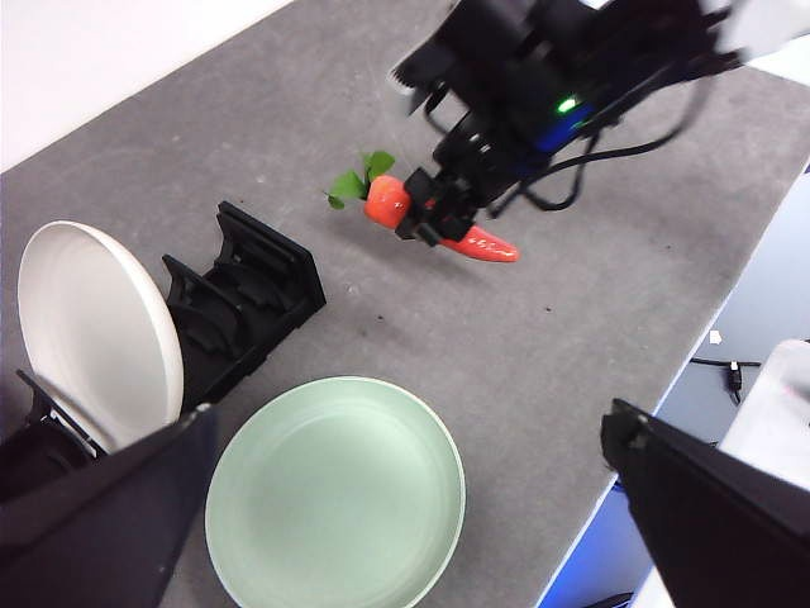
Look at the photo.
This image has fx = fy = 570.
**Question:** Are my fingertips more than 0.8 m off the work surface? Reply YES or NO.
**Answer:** NO

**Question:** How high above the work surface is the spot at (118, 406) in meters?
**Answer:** Approx. 0.033 m

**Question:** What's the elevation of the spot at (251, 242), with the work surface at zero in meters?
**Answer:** Approx. 0.065 m

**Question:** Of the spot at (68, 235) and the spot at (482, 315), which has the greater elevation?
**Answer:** The spot at (68, 235)

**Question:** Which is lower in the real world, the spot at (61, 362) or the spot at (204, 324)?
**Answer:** The spot at (204, 324)

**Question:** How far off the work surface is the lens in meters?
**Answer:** Approx. 0.470 m

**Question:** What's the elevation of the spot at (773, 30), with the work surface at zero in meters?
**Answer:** Approx. 0.279 m

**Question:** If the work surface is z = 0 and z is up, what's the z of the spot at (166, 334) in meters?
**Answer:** Approx. 0.137 m

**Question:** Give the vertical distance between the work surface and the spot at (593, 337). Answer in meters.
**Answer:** Approx. 0.000 m

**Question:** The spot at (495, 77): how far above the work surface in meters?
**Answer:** Approx. 0.244 m

